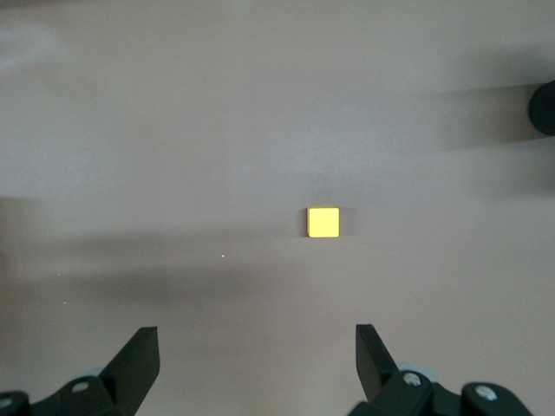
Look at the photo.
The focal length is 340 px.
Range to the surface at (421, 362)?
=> 0.626 m
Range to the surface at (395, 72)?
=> 0.587 m
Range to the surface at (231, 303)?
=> 0.624 m
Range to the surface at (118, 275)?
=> 0.623 m
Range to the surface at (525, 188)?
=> 0.598 m
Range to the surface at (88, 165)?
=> 0.609 m
